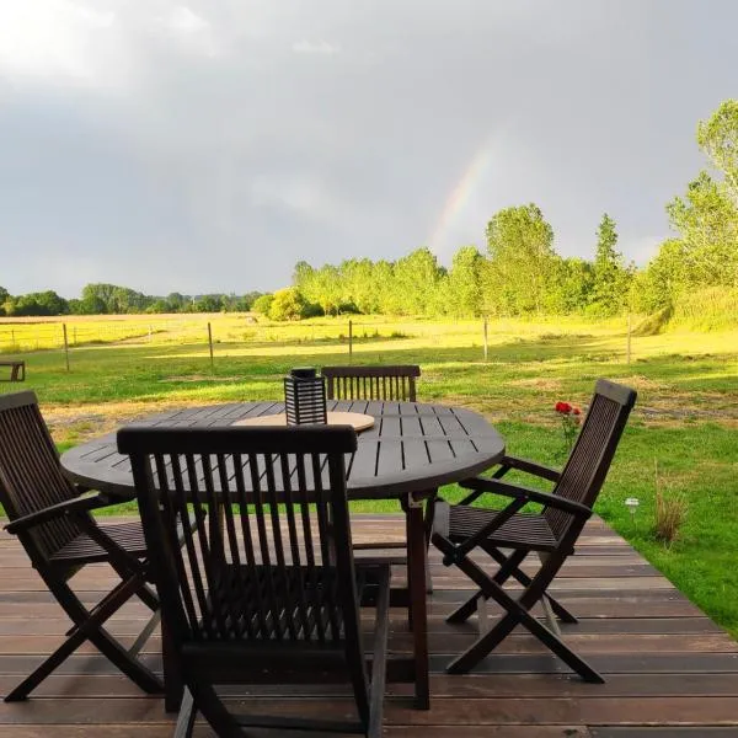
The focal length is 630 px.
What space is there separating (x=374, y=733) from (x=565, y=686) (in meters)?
0.68

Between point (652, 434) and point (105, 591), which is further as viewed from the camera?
point (652, 434)

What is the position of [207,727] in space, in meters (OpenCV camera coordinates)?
(-0.46, 1.01, 1.78)

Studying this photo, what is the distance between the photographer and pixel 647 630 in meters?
2.21

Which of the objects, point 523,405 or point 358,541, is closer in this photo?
point 358,541

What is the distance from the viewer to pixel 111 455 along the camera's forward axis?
2.02 m

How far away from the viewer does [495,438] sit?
2182 mm

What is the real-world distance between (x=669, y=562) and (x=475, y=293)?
3135 centimetres

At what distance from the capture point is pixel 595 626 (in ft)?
7.43

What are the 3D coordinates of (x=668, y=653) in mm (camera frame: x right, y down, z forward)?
(969, 922, 2039)

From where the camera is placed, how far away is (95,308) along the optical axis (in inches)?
1703

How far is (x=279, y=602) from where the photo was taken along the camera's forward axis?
157cm

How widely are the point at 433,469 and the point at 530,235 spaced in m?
32.7

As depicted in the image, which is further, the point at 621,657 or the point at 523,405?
the point at 523,405

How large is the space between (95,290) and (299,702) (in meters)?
48.7

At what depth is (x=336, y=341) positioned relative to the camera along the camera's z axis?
2425cm

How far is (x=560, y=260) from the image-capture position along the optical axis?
1272 inches

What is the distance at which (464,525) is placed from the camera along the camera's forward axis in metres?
2.17

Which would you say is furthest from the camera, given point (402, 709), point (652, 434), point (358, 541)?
point (652, 434)

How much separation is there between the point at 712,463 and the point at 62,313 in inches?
1626

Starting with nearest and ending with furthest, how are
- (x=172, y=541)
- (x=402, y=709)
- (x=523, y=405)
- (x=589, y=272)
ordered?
1. (x=172, y=541)
2. (x=402, y=709)
3. (x=523, y=405)
4. (x=589, y=272)

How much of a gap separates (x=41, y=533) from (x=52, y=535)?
82 mm

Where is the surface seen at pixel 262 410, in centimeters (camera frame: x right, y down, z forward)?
(-51, 20, 300)
